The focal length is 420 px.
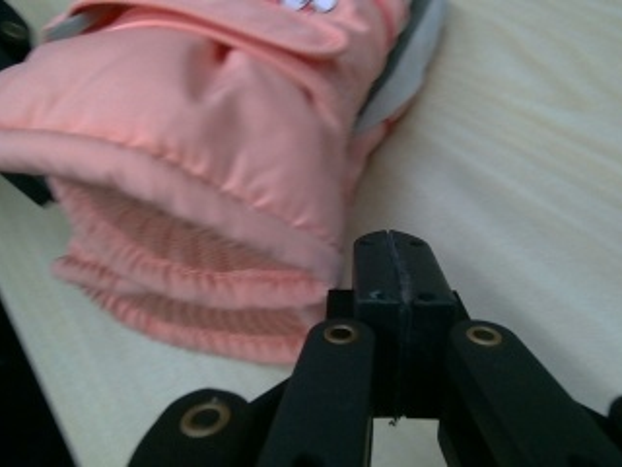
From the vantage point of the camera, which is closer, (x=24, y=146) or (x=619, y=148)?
(x=24, y=146)

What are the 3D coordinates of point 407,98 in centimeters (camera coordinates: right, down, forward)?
(4.4, -6.1, 18.8)

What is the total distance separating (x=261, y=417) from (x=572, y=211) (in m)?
0.142

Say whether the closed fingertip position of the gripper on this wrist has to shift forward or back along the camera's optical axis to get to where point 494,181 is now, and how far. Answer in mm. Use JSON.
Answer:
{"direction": "forward", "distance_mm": 53}

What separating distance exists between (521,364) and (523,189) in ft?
0.386

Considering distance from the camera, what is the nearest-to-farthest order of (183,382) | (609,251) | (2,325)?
(609,251), (183,382), (2,325)

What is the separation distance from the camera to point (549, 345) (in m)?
0.134

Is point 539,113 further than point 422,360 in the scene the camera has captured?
Yes

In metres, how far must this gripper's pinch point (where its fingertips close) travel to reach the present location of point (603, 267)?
0.089

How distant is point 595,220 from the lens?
0.147 m

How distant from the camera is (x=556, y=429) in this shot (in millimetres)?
49

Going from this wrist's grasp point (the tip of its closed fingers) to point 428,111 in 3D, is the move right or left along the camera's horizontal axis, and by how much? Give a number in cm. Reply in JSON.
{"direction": "right", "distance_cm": 3.5}

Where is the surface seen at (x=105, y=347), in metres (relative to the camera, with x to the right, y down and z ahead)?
(-0.083, 0.046, 0.179)

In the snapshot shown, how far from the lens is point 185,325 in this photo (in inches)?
6.17

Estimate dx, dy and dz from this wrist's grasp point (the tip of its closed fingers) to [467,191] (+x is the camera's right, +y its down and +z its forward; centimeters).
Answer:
(4.5, -2.3, 5.4)

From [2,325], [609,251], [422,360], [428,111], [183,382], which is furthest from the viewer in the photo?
[2,325]

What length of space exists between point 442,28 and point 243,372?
18.5 centimetres

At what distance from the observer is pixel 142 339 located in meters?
0.176

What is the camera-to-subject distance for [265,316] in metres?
0.131

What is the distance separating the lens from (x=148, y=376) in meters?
0.168

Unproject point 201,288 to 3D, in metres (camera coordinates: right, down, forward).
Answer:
(-0.028, 0.014, 0.111)

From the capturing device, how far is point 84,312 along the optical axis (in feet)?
0.620

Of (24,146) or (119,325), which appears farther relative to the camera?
(119,325)

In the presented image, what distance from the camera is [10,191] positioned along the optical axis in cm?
23.4

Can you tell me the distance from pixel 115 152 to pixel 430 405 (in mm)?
77

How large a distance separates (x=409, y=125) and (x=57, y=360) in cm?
17.9

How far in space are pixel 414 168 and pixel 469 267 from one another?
0.160 feet
